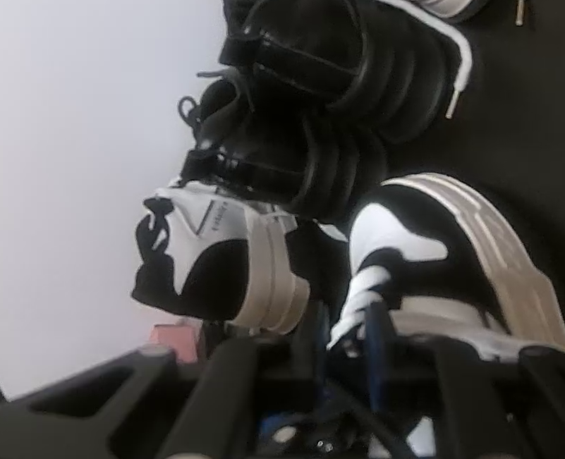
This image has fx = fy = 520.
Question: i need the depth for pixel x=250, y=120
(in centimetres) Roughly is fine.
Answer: 36

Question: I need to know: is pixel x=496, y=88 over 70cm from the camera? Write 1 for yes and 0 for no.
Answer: 0

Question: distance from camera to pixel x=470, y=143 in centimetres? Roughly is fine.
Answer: 30

